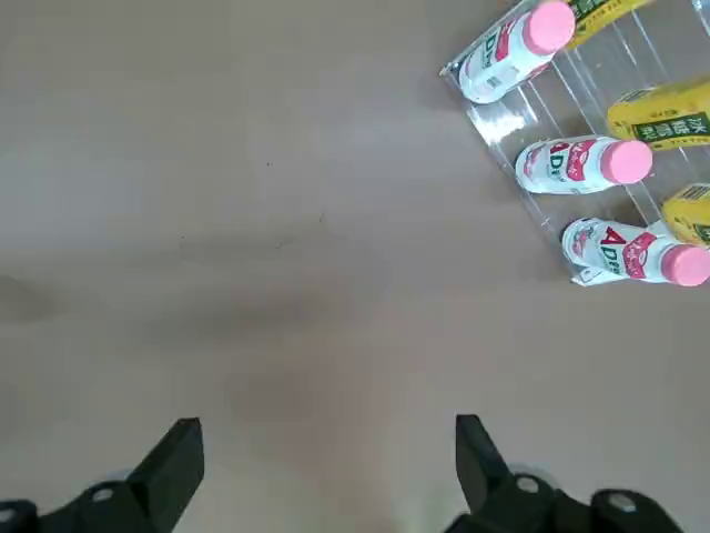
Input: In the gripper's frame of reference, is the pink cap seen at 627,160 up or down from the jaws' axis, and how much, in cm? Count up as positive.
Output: +12.4
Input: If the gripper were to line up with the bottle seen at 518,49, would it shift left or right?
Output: right
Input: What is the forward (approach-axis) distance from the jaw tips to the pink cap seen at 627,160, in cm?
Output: 24.4
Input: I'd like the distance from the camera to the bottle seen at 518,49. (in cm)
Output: 38.7
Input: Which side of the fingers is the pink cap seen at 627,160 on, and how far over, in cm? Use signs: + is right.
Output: +25.1
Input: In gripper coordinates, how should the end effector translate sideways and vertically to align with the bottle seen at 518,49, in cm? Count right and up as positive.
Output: [+15.5, +22.5]
